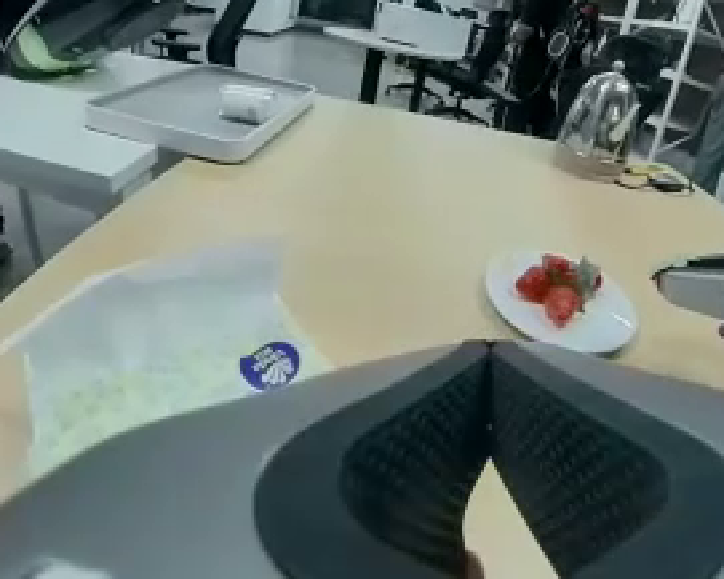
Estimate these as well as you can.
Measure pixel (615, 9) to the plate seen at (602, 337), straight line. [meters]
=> Somewhere around 4.789 m.
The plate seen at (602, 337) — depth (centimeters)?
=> 31.6 cm.
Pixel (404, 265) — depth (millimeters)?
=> About 399 mm from the camera.
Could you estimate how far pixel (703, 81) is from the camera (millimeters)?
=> Somewhere near 2295 mm.
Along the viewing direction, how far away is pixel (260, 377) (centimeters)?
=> Close to 18.9 cm.
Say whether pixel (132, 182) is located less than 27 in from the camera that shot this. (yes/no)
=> Yes.
